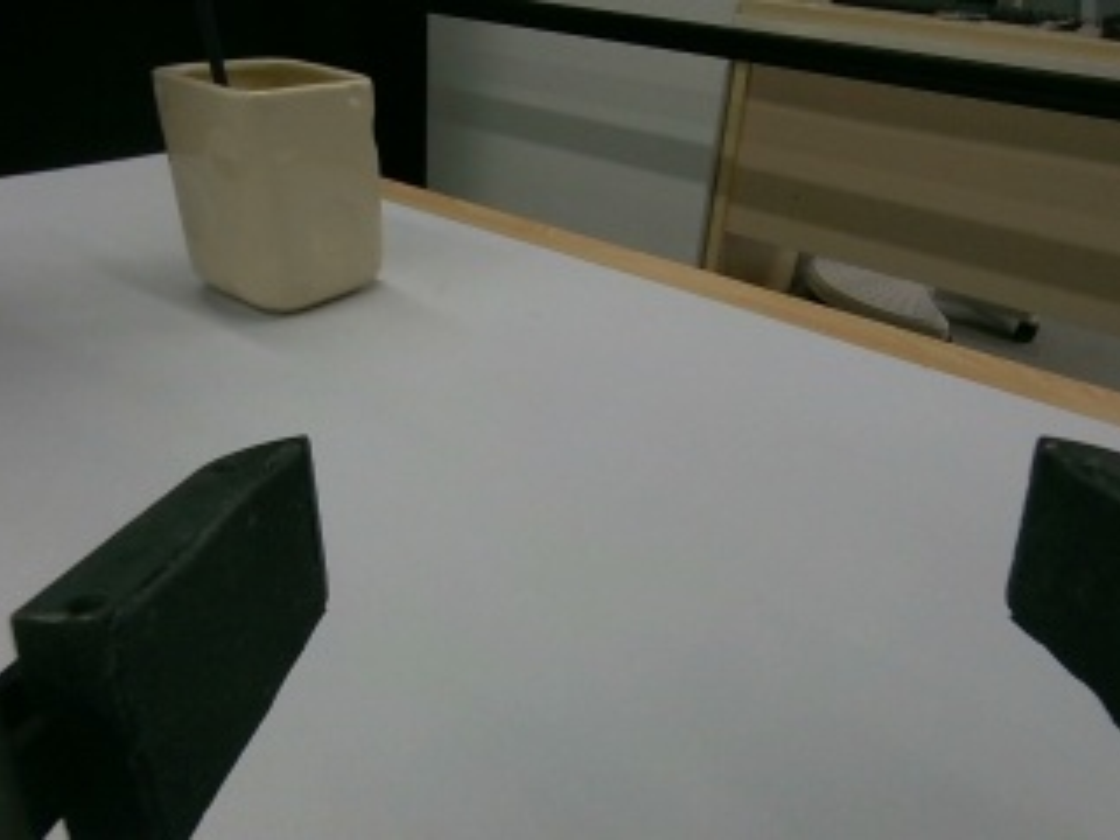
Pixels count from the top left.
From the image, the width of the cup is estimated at 9.6cm.
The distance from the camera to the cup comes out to 34.2cm.
